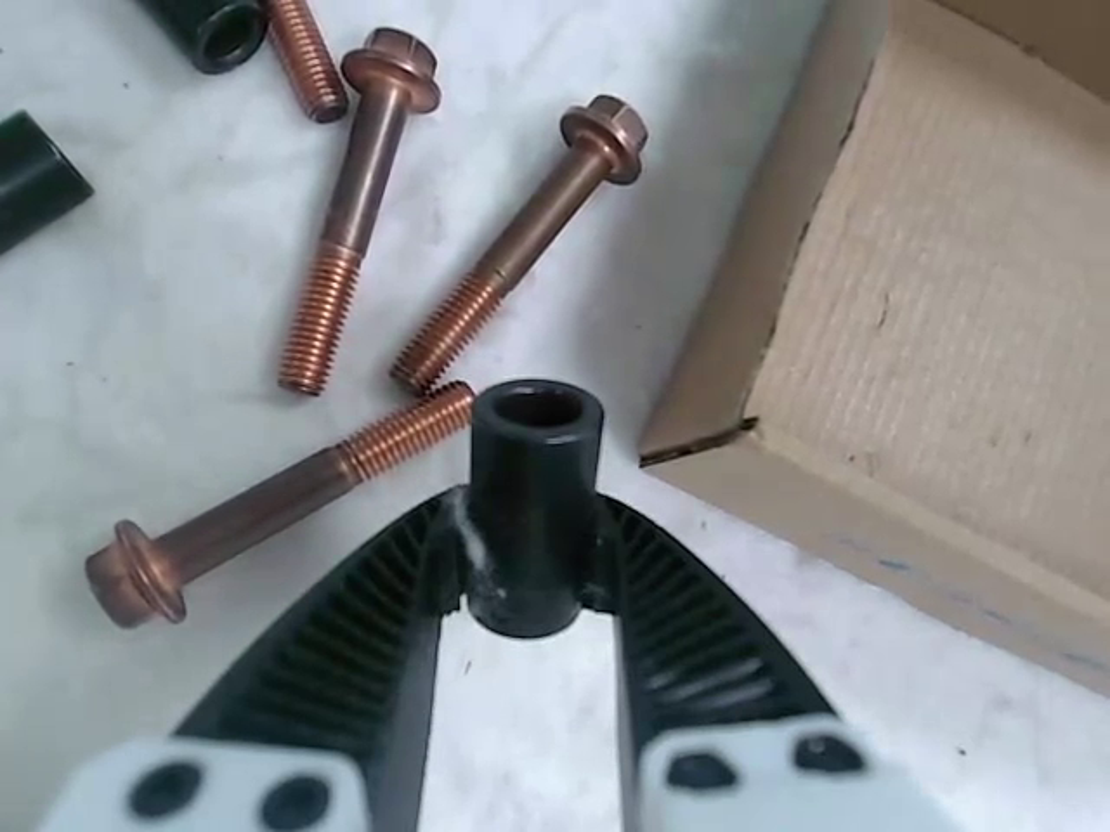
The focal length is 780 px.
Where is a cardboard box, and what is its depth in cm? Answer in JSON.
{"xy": [937, 331], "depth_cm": 21.2}
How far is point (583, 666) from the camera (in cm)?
18.1
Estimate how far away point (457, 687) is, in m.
0.173
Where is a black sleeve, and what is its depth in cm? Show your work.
Position in the image: (535, 503)
Edge pixels: (518, 636), (534, 380)
Apparent span = sqrt((534 - 518)^2 + (636 - 380)^2) = 256 px
Physical span: about 4.3 cm
Depth = focal length * physical span / apparent span = 780 * 4.3 / 256 = 13.1 cm
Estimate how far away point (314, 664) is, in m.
0.097
